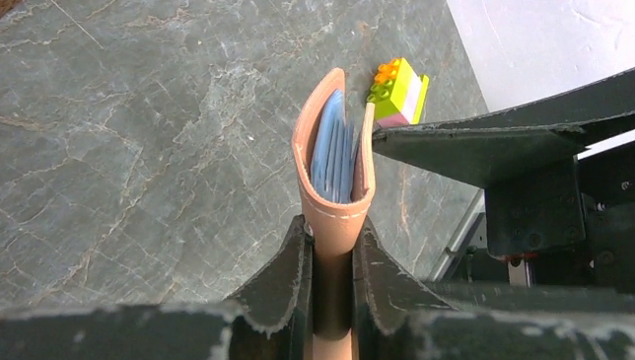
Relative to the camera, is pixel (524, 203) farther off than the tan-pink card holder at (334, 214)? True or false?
True.
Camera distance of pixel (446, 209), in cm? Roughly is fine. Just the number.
51
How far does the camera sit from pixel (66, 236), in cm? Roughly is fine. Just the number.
22
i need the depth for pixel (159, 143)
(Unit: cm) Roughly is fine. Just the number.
27
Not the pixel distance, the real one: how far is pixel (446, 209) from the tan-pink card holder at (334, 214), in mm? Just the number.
439
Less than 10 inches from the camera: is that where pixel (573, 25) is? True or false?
False.
